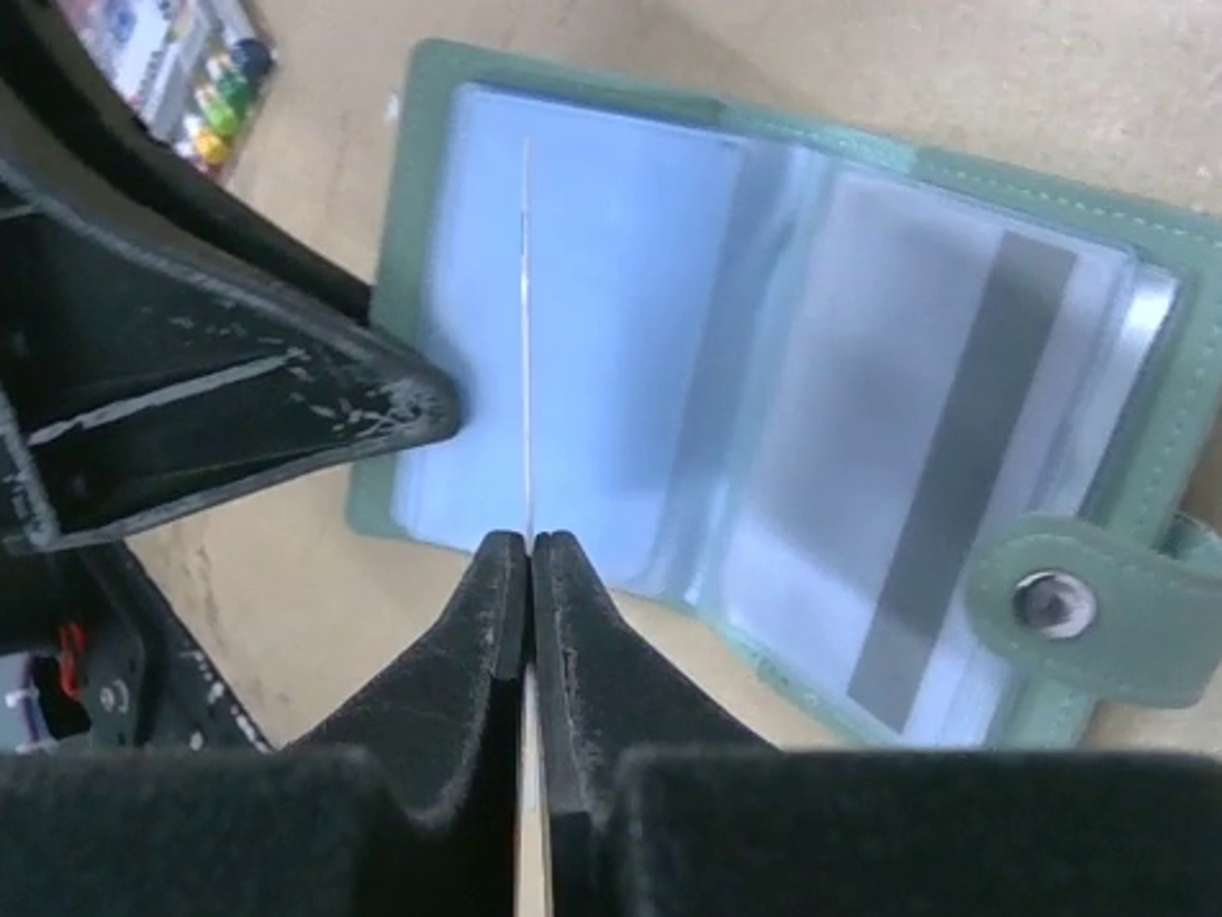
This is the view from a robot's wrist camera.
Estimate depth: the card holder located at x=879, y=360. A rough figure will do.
around 19 centimeters
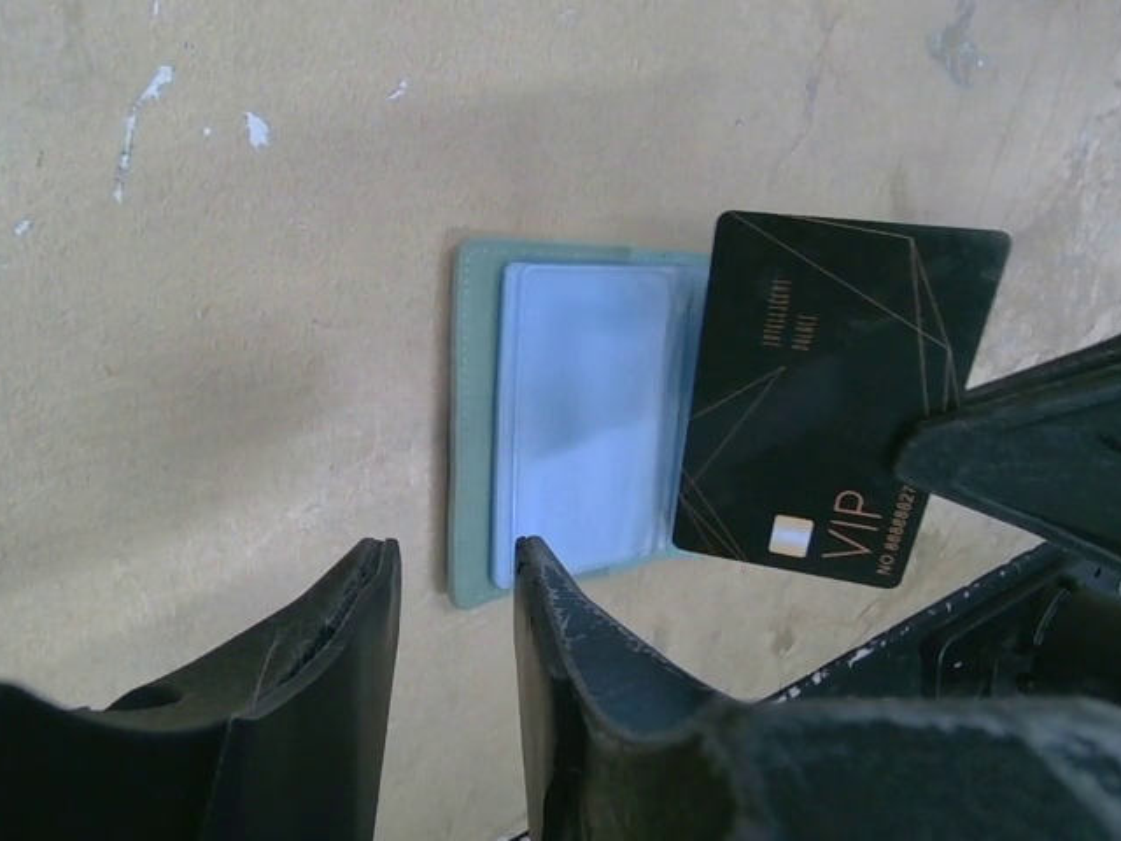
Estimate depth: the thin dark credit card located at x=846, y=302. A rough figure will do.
around 16 centimeters
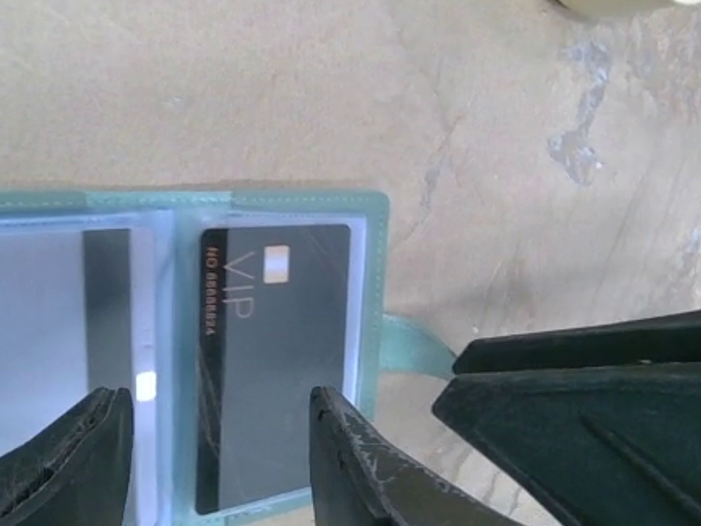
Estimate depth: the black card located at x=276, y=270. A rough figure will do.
around 21 centimeters
